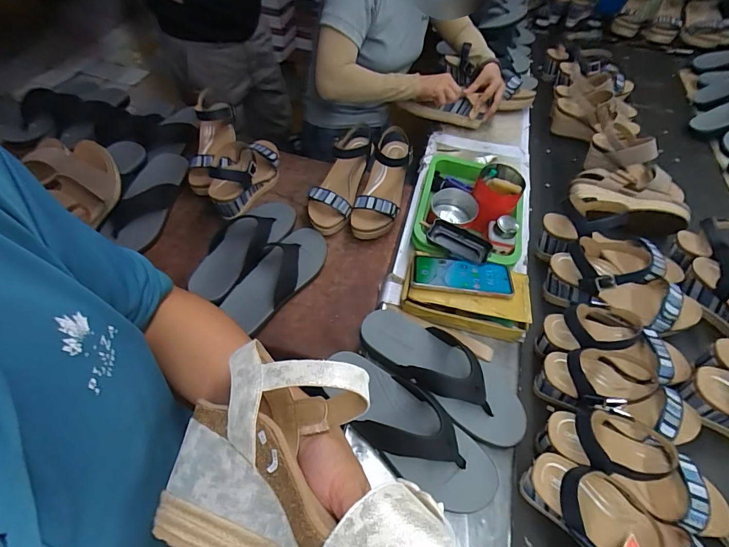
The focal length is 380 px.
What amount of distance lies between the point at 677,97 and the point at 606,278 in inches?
36.33

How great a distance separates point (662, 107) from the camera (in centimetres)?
112.6

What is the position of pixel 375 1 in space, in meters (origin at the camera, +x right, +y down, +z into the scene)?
(0.022, -0.580, 0.818)

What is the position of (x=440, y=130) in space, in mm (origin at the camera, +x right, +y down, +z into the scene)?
(204, -381, 1024)

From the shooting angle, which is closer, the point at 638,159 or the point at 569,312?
the point at 569,312

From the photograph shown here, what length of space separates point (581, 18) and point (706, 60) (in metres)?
0.44

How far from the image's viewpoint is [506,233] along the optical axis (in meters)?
0.67

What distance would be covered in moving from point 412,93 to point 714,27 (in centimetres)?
136.9

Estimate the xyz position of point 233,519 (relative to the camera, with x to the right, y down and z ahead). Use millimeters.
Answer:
(-79, 148, 231)

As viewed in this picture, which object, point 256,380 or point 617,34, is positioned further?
point 617,34

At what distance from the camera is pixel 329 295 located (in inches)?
28.91

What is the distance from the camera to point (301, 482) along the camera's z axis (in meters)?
0.21

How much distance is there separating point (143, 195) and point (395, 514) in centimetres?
82.4

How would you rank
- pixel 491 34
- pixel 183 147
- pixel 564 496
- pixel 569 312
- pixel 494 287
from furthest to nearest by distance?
pixel 491 34, pixel 183 147, pixel 494 287, pixel 569 312, pixel 564 496

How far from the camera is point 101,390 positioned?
0.23 metres

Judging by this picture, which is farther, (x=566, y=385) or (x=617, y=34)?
(x=617, y=34)

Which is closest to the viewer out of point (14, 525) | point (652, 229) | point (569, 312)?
point (14, 525)

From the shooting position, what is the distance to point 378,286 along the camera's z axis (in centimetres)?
74.2

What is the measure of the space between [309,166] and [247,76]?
58.4cm

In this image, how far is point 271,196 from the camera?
35.36 inches

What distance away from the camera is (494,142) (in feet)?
3.28

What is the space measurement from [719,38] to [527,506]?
1810 mm

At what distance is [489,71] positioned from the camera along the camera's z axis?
0.96 metres
